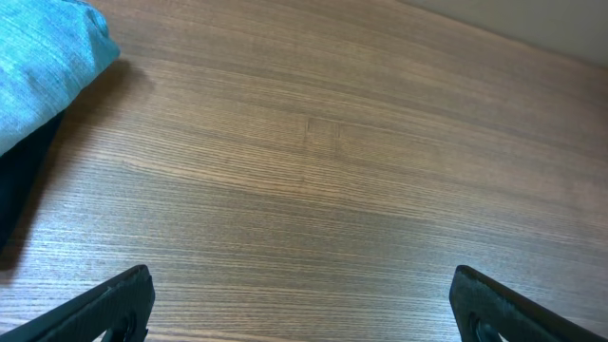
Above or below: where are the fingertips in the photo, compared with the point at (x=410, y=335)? The fingertips appear above the point at (x=410, y=335) in the photo.
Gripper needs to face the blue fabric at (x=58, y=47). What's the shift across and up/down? 18.7 centimeters left and 5.5 centimeters up, then it's aligned.
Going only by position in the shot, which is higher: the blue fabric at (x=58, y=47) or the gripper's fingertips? In the shot, the blue fabric at (x=58, y=47) appears higher than the gripper's fingertips.
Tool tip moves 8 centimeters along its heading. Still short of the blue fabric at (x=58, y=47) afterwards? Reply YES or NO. YES
